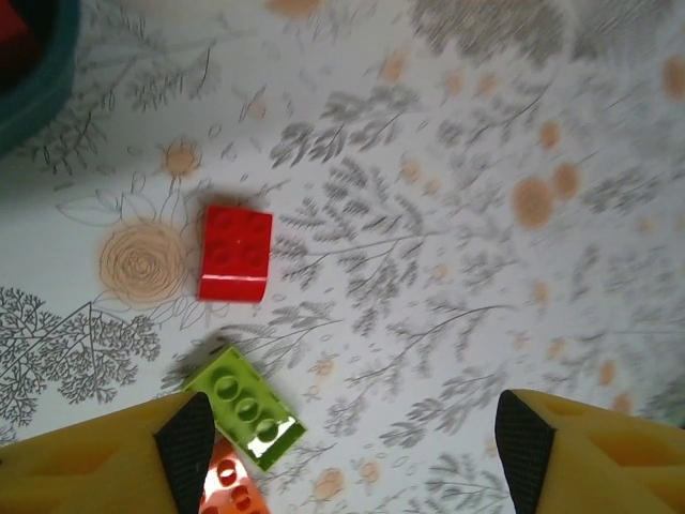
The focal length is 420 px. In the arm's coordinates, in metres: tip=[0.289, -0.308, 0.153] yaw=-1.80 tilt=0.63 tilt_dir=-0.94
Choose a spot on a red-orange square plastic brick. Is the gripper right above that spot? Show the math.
Red-orange square plastic brick: pixel (237, 232)
Spot straight below the gripper: (240, 326)
Gap right in the image ≈ -0.004 m
Gap up in the image ≈ 0.048 m
Image right, in the arm's axes = (cos(yaw), sin(yaw)) = (cos(-1.80), sin(-1.80)) = (-0.227, -0.974)
Image up, in the arm's axes = (-sin(yaw), cos(yaw)) = (0.974, -0.227)
Move = gap right × image right + gap up × image up = -0.004 × (-0.227, -0.974) + 0.048 × (0.974, -0.227) = (0.048, -0.007) m
New position = tip + move = (0.289, -0.308) + (0.048, -0.007) = (0.337, -0.315) m
Length of the move = √(0.048² + (-0.007)²) = 0.049 m
Lined up (within 0.02 m)? 0.049 ≥ 0.02, so no
